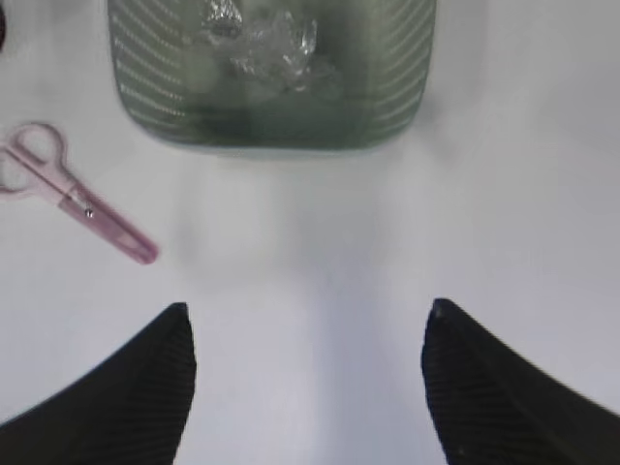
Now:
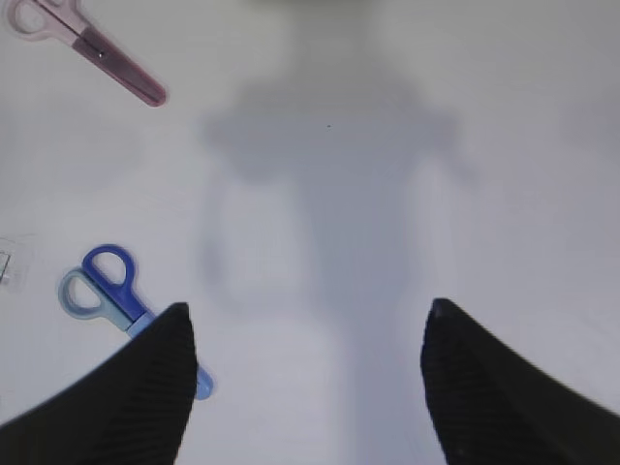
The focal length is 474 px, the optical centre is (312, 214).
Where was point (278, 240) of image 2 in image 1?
[277, 401]
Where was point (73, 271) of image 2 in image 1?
hidden
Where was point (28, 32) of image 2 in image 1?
[11, 190]
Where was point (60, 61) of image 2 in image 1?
[45, 220]
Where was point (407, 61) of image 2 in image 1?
[403, 213]
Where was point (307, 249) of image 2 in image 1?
[307, 409]
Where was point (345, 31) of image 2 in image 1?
[340, 183]
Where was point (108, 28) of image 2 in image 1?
[96, 185]
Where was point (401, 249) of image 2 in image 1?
[404, 406]
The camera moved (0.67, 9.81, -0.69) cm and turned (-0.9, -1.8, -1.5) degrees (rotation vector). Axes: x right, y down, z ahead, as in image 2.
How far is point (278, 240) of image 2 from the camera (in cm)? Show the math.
Match in image 1: (277, 401)
Lens distortion: small
Corrected for the turn = (277, 401) rotated by (0.9, 1.8, 1.5) degrees = (287, 391)
Parallax in y = 391 − 240 = 151 px
Pixels from centre = 391 − 214 = 177 px
Depth = (focal length × move down − pixels from centre × move ahead) / parallax = (474 × 9.81 − 177 × (-0.69)) / 151 = (4649.94 − (-122.13)) / 151 = 4772.07 / 151 = 31.6 cm
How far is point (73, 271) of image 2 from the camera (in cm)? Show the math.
Match in image 1: hidden, so can't triangulate
Depth ≈ 31.8 cm
